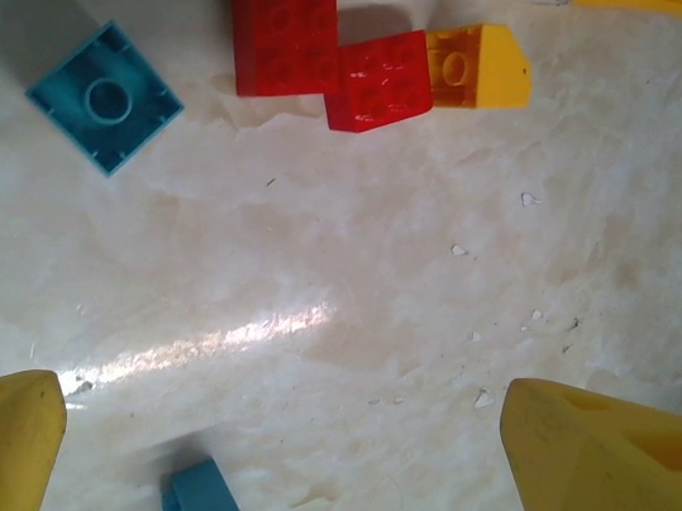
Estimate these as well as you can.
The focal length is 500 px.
Q1. To push the blue square brick at (105, 100) off the nearer of the photo's left and right edges, which side of it do I poke, left or right?
A1. right

Q2. Seen from the camera, is the motion right or left when the hand shifts sideways from where the blue square brick at (105, 100) is to where the yellow brick at (477, 67) is?
A2. right

Q3. From the camera's view, which side of the gripper, right or left, is the same side the yellow brick at (477, 67) is on?
A3. right

